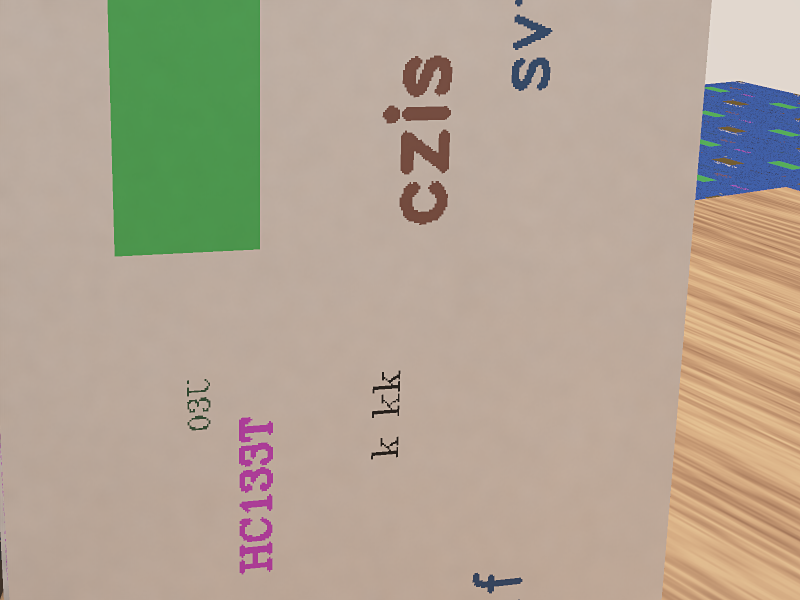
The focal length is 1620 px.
Question: Camera-wise, the spot at (721, 90) or the spot at (674, 367), which is closer? Answer in a sentence.
Answer: Comparing the spot at (721, 90) and the spot at (674, 367), the smaller distance from the camera belongs to the spot at (674, 367).

Question: I'd like the distance from the camera to the spot at (88, 151). Measure in centimetres. Answer in a sentence.
Answer: In camera coordinates, the spot at (88, 151) has a depth of 30.5cm.

Question: What's the camera's distance to the spot at (55, 404) (centimetres)? Answer in a sentence.
Answer: The photo places the spot at (55, 404) at a depth of 31.8cm.

Question: distance camera the spot at (297, 210)
Measure in centimetres. Answer in a sentence.
Answer: The depth of the spot at (297, 210) is 32.0cm.

Question: So how far away from us is the spot at (532, 318) in this picture (centimetres)? Answer in a sentence.
Answer: The distance from the camera to the spot at (532, 318) is 34.1cm.

